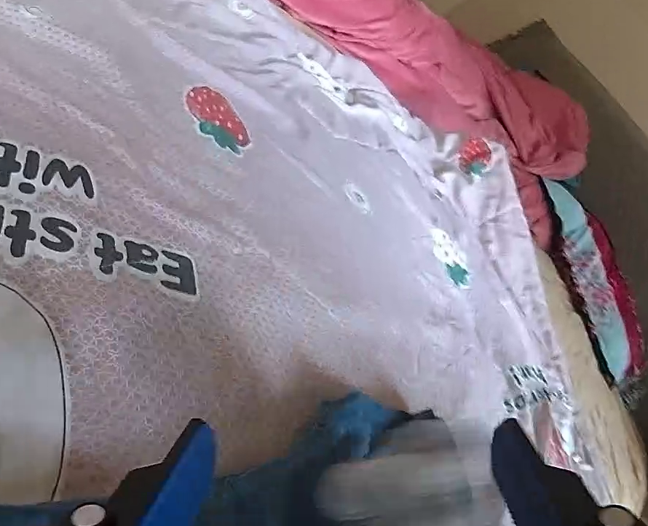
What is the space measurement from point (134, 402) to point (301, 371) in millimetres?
100

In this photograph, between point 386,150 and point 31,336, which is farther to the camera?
point 386,150

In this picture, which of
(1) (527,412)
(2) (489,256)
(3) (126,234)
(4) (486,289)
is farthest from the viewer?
(2) (489,256)

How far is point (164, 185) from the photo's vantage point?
227mm

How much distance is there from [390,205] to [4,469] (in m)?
0.40

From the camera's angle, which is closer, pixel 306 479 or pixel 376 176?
pixel 306 479

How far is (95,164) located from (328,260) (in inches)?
6.66

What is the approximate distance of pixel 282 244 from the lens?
280mm

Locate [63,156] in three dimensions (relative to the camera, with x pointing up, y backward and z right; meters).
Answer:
(0.053, -0.182, -0.123)

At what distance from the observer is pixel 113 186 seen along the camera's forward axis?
0.652 feet

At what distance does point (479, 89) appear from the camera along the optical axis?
101.3 cm

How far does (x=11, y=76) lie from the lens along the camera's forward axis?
174 mm

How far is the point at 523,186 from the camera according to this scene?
1141 millimetres

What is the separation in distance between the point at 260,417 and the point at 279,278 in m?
0.09

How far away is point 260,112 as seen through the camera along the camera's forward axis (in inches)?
14.03

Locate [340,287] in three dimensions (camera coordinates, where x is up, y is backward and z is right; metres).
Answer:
(-0.016, -0.305, 0.011)

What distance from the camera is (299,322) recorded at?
0.831 ft

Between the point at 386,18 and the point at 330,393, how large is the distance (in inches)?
27.62

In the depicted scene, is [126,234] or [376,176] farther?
[376,176]

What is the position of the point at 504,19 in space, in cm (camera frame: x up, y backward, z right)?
(153.8, -230.9, 107.1)

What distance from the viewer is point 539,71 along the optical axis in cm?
182.1

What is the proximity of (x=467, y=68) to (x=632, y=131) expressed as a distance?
1.10 m

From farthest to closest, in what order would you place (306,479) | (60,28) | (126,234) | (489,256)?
(489,256)
(60,28)
(126,234)
(306,479)
